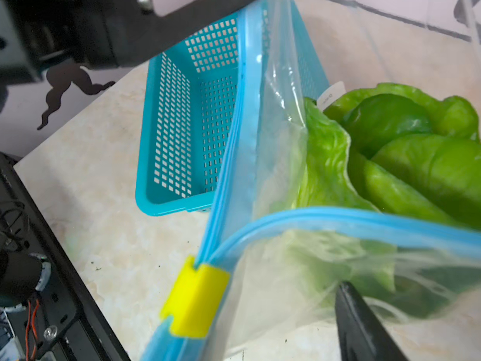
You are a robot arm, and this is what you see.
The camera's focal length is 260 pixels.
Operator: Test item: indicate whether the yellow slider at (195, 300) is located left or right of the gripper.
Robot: left
